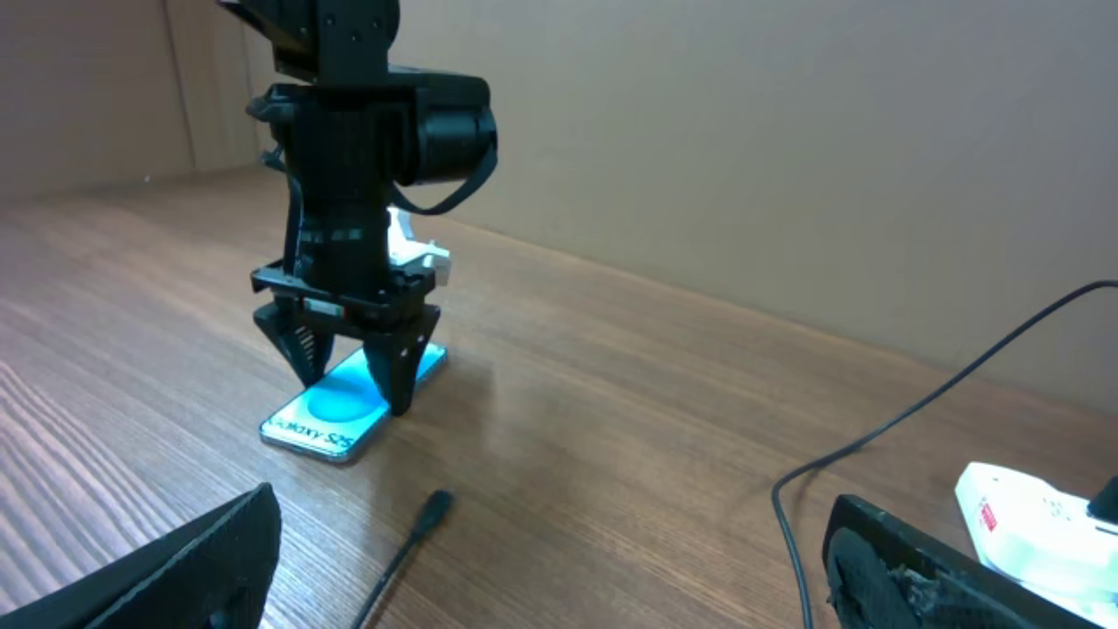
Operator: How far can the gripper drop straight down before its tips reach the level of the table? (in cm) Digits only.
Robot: 18.1
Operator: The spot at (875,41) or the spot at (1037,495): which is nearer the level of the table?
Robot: spot at (1037,495)
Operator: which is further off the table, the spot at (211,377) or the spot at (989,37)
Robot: spot at (989,37)
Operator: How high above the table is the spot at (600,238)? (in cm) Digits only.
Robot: 3.0
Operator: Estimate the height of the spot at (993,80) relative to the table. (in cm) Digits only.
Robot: 24.8
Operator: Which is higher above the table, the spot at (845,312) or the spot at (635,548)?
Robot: spot at (845,312)
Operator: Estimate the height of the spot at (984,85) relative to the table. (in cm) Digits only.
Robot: 24.4
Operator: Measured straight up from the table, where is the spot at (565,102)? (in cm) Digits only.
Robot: 17.8
